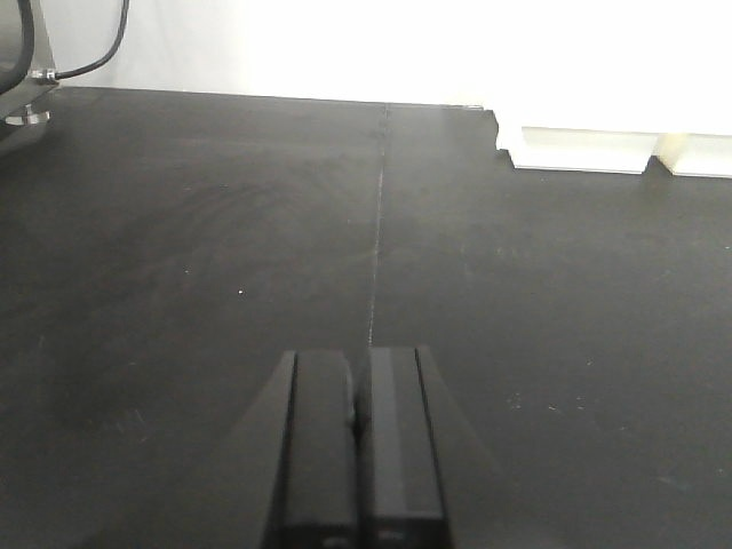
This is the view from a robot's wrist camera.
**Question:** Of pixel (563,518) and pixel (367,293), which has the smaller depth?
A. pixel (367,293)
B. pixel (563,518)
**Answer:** B. pixel (563,518)

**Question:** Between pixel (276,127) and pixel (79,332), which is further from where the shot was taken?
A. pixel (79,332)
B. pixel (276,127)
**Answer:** B. pixel (276,127)

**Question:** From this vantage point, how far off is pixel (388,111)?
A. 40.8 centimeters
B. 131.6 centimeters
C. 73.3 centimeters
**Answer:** C. 73.3 centimeters

